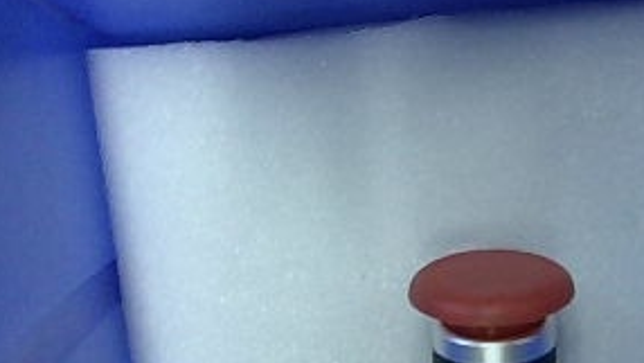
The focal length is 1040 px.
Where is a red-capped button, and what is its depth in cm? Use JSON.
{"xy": [487, 294], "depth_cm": 23.1}
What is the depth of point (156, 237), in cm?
25.7
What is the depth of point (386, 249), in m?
0.26
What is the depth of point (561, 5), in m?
0.25
